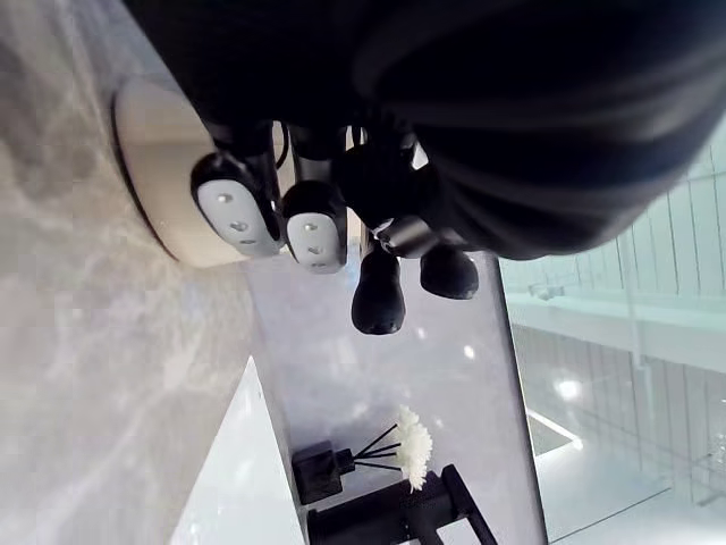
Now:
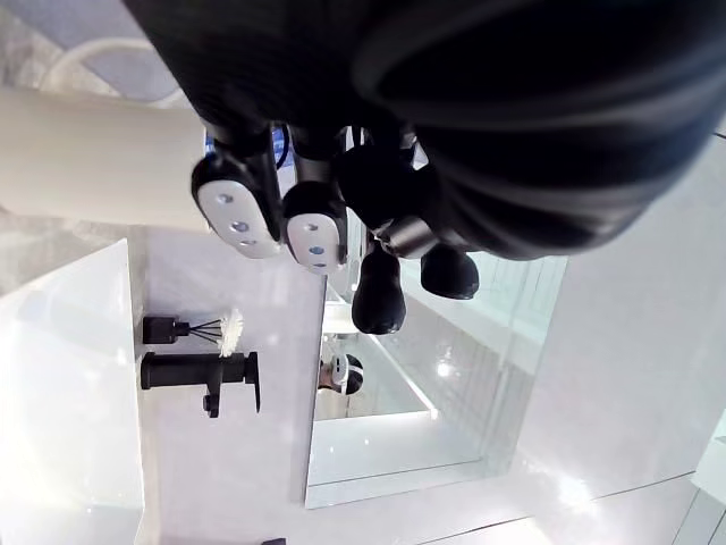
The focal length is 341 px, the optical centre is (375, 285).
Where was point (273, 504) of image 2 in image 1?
out of view
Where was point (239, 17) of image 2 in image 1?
on the gripper
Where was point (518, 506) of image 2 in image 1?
out of view
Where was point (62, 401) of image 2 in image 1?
out of view
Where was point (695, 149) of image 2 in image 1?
on the gripper
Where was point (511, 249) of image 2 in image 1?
on the gripper
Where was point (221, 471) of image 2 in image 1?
out of view
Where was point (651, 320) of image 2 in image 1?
out of view
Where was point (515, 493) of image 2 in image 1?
out of view
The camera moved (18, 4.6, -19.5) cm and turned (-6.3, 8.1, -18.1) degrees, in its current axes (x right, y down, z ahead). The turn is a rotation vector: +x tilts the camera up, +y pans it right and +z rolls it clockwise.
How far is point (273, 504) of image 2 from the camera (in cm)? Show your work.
Match in image 1: out of view, so can't triangulate
Estimated depth ≈ 73.1 cm
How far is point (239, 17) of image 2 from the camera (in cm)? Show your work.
Match in image 1: it moves with the camera, so can't triangulate
Estimated depth ≈ 5.1 cm
